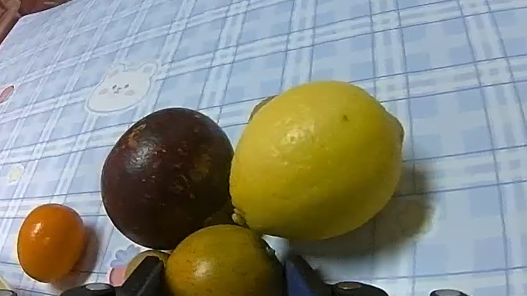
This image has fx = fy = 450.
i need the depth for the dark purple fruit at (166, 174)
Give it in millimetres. 170
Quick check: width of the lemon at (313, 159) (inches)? 2.4
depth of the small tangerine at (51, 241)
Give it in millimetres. 217
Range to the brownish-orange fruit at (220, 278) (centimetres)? 12.7
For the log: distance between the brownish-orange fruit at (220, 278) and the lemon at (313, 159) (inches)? 1.8
